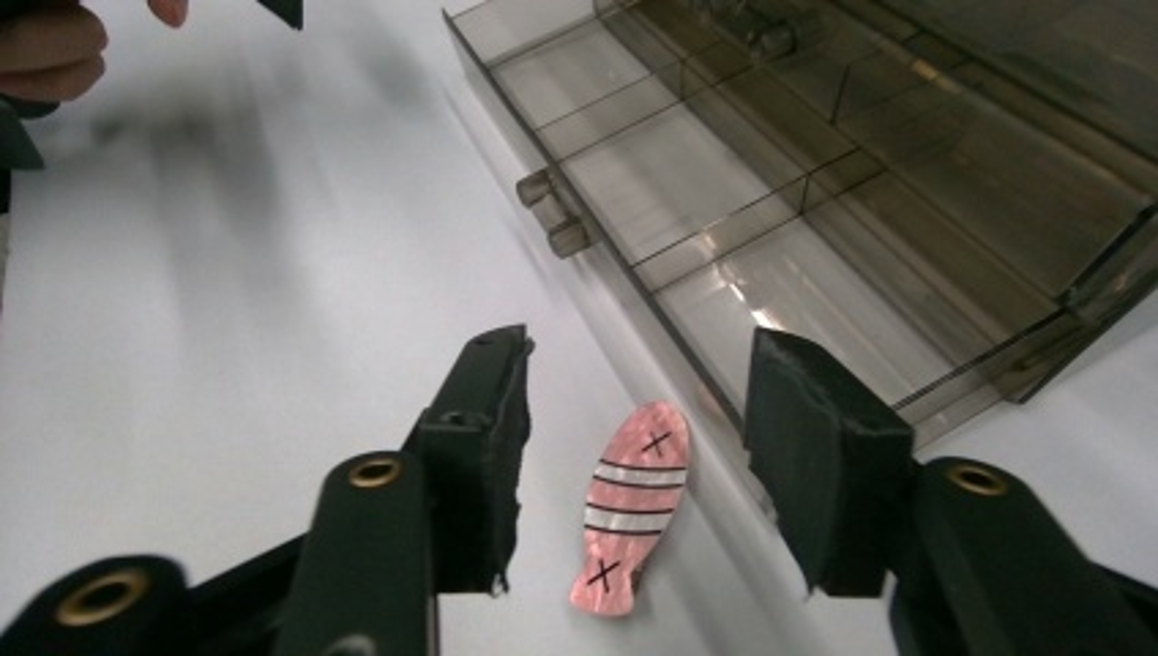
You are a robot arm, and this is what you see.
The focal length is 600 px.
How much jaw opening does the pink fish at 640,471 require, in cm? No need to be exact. 2 centimeters
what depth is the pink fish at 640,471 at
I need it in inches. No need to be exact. 6 inches
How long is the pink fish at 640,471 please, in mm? 54 millimeters
